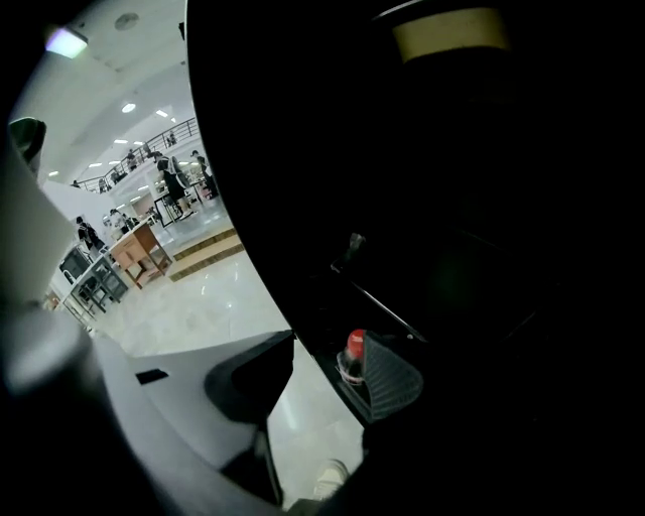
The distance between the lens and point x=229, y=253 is one hundred sixty-two centimetres.
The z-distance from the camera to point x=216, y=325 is ninety-one centimetres.
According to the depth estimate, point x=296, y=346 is seventy-seven centimetres from the camera.
